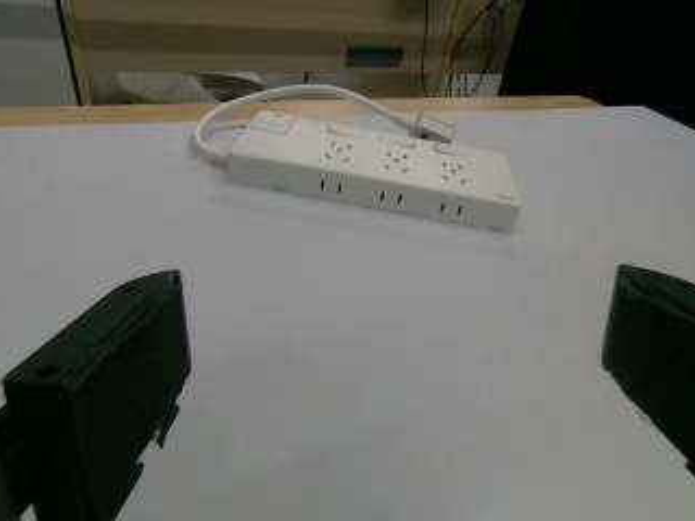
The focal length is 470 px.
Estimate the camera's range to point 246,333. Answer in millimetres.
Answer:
Around 237 mm
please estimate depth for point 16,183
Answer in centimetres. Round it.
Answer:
Around 31 cm
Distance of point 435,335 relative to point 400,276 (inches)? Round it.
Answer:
Around 2 in
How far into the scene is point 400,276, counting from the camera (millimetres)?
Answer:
Around 290 mm
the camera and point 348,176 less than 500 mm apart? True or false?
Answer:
True
